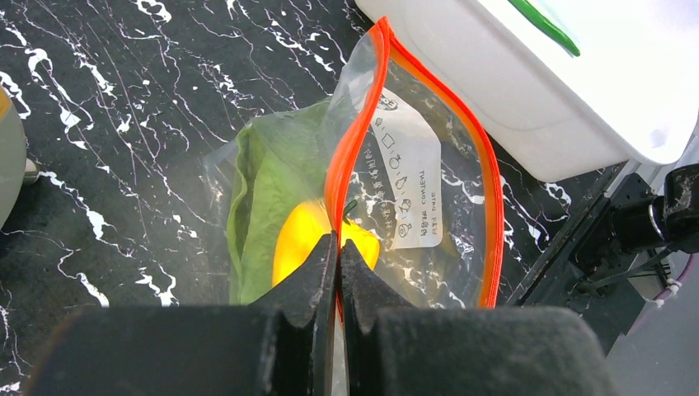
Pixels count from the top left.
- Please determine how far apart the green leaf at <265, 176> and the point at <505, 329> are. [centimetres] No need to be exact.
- 35 cm.
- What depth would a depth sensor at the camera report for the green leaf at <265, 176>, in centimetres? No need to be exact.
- 36 cm.
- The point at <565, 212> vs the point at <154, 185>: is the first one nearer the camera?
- Nope.
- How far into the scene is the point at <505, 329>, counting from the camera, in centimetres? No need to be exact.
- 3 cm.
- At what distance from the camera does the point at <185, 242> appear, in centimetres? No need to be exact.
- 34 cm.
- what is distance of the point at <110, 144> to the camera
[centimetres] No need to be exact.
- 34 cm.
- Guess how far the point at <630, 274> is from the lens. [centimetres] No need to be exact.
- 46 cm.
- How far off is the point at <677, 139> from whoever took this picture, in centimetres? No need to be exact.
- 35 cm.
